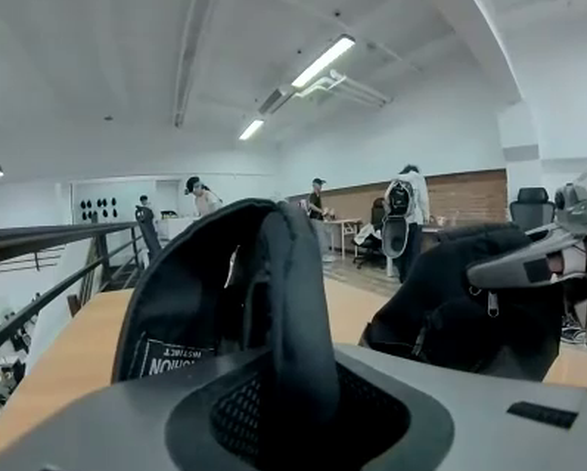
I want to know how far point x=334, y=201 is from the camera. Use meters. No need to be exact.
5.1 m
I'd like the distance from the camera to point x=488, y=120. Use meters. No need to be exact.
2.1 m
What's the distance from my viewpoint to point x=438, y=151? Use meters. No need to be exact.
2.9 m
